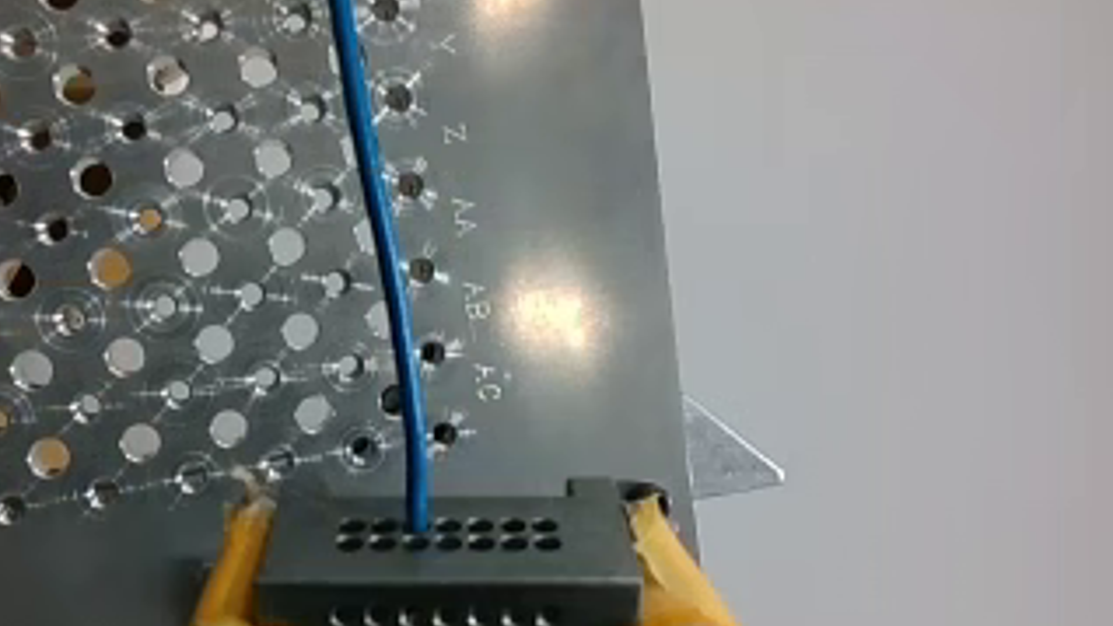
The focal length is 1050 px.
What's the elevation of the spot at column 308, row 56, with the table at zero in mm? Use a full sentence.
Relative to the table, the height of the spot at column 308, row 56 is 0 mm.
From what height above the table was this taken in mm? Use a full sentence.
The camera is 247 mm above the table.
